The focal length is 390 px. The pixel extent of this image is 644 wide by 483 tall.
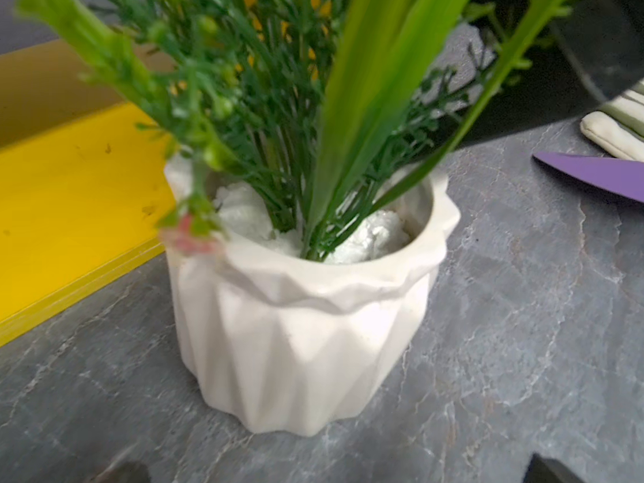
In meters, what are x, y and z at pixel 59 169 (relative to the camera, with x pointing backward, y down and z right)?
(-0.214, -0.036, -0.141)

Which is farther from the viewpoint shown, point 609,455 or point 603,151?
point 603,151

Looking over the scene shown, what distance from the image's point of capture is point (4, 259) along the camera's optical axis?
17.7 centimetres

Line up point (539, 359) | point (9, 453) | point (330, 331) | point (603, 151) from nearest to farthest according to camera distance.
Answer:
point (330, 331) < point (9, 453) < point (539, 359) < point (603, 151)

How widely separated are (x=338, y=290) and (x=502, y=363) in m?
0.119

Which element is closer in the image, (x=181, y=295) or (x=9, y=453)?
(x=181, y=295)

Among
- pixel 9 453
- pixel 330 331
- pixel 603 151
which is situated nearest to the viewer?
pixel 330 331

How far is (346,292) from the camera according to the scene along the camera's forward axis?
0.092 m

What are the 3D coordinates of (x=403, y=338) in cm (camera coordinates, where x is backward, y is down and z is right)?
(-11.5, 2.8, 2.5)

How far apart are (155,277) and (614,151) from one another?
30.0 cm

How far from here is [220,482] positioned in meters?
0.137

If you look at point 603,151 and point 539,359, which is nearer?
point 539,359

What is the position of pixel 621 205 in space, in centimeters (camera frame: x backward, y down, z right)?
(-24.2, -2.1, 18.9)

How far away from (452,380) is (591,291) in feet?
0.318

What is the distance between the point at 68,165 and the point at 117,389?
12.6cm

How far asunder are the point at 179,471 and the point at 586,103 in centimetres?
16.2

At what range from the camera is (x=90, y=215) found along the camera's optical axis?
0.197m

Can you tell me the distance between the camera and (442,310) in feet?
0.613

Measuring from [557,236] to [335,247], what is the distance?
0.578ft

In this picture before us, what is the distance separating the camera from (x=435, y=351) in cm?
17.4

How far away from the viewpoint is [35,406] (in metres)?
0.149

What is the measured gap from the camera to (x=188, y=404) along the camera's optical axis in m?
0.153

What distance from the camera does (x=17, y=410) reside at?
0.148 meters
